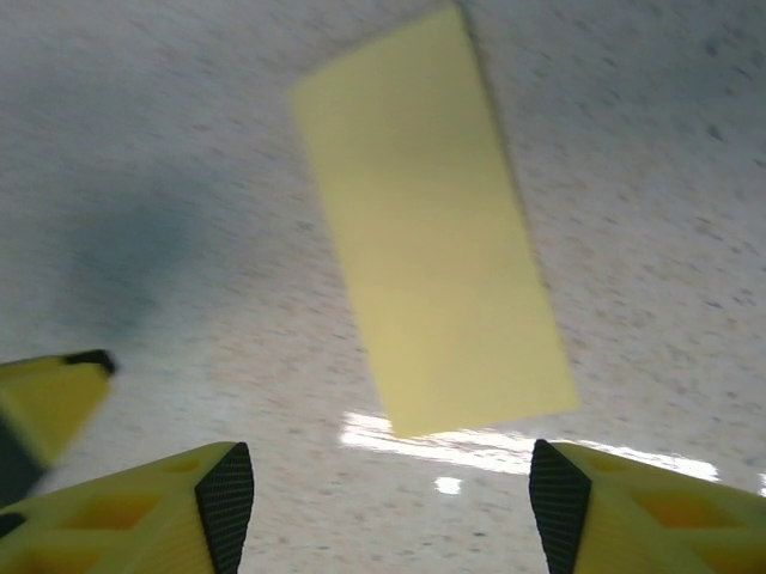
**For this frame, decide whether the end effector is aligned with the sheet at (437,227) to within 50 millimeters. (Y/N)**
Y

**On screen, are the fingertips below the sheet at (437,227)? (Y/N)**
Y

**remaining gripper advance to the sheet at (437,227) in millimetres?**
151 millimeters

